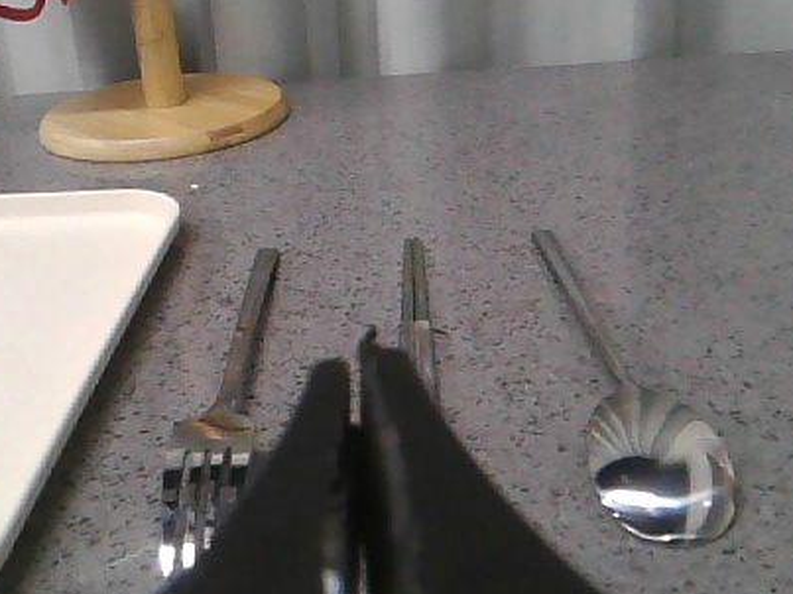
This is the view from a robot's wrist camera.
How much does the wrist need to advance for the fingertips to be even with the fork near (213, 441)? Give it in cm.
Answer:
~12.0 centimeters
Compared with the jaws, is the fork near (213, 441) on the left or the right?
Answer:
left
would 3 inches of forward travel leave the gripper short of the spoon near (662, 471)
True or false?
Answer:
true
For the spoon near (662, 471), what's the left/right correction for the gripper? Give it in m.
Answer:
0.079 meters to the right
